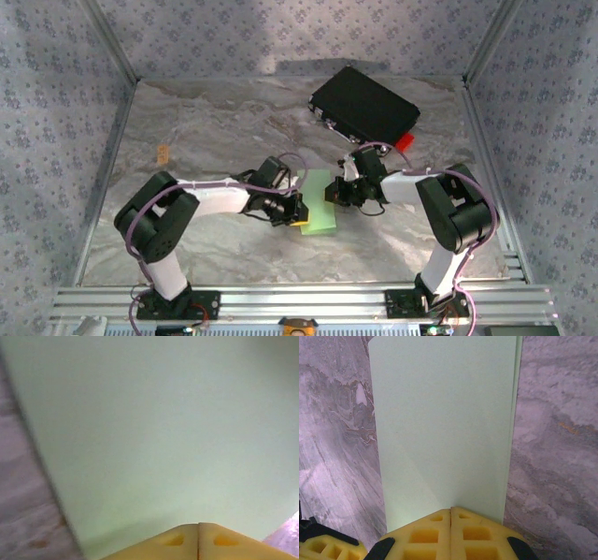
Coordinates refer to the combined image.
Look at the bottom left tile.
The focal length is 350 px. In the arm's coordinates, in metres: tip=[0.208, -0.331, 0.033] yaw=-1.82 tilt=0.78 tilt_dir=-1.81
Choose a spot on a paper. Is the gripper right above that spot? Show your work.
Paper: pixel (151, 377)
Going straight down, the gripper lands at: (148, 506)
Error right in the picture ≈ 0.003 m
Error up in the picture ≈ 0.042 m
Picture right, in the arm's axes = (cos(yaw), sin(yaw)) = (cos(-1.82), sin(-1.82)) = (-0.247, -0.969)
Picture up, in the arm's axes = (-sin(yaw), cos(yaw)) = (0.969, -0.247)
Move = error right × picture right + error up × picture up = 0.003 × (-0.247, -0.969) + 0.042 × (0.969, -0.247) = (0.040, -0.013) m
New position = tip + move = (0.208, -0.331) + (0.040, -0.013) = (0.248, -0.344) m
Length of the move = √(0.040² + (-0.013)²) = 0.042 m
Lined up (within 0.02 m)? 0.042 ≥ 0.02, so no
